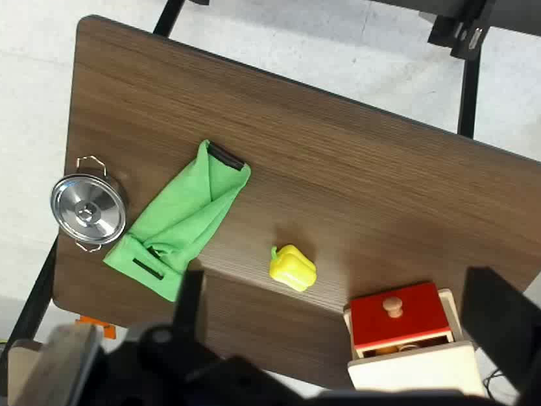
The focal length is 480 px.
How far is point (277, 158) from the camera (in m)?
0.577
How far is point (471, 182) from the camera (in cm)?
56.0
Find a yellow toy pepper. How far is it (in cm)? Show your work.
Location: (292, 269)
Edge pixels: (271, 257), (316, 277)
Size in pixels = √((316 - 271)² + (277 - 257)²) = 49 px
Actual size ≈ 6.7 cm
Depth = focal length · actual size / size in pixels = 480 · 6.7 / 49 = 65.6 cm
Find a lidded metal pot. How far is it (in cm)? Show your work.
Location: (89, 211)
Edge pixels: (63, 177), (120, 234)
Size in pixels = √((120 - 63)² + (234 - 177)²) = 81 px
Actual size ≈ 10.0 cm
Depth = focal length · actual size / size in pixels = 480 · 10.0 / 81 = 59.3 cm
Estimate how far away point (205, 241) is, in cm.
63.6
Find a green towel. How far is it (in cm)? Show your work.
Location: (178, 214)
Edge pixels: (152, 200), (213, 236)
Size in pixels = √((213 - 152)² + (236 - 200)²) = 71 px
Actual size ≈ 9.2 cm
Depth = focal length · actual size / size in pixels = 480 · 9.2 / 71 = 62.2 cm
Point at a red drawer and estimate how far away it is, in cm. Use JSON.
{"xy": [399, 314], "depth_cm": 62.1}
